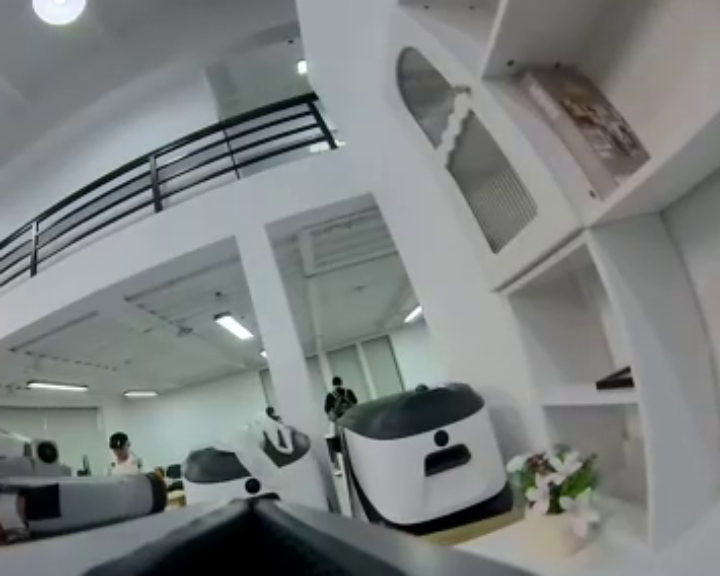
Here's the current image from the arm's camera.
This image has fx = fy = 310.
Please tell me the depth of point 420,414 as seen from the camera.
100.4 centimeters
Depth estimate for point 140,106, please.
287.7 centimeters
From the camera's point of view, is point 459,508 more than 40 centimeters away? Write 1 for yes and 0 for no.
1
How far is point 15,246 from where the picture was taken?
200.7 centimeters
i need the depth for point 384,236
336.5 centimeters
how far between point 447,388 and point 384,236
244.0 centimeters
